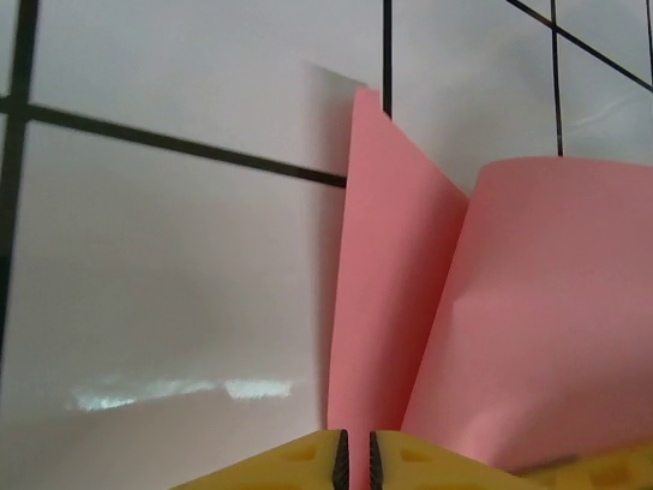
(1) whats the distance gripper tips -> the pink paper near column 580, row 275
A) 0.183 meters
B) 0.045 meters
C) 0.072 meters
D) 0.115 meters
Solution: C
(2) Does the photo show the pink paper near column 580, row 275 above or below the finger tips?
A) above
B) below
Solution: A
